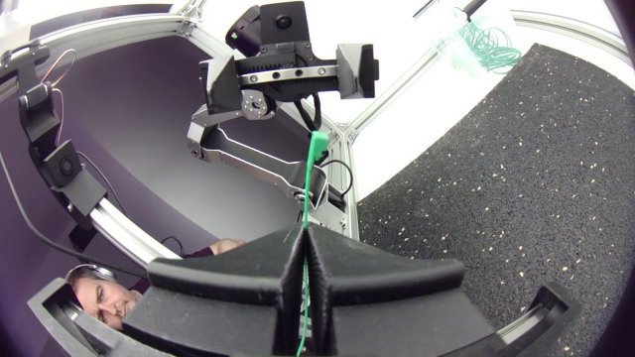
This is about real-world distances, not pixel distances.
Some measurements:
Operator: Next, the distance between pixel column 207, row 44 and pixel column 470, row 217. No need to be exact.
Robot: 861 mm
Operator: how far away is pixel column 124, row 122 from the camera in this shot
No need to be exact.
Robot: 1132 mm
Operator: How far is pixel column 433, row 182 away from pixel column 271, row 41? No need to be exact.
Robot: 336 mm
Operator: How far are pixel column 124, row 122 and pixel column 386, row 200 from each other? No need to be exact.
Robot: 1609 mm
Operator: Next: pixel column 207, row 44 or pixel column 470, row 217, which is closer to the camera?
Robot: Pixel column 470, row 217
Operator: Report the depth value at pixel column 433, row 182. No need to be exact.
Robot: 352 mm
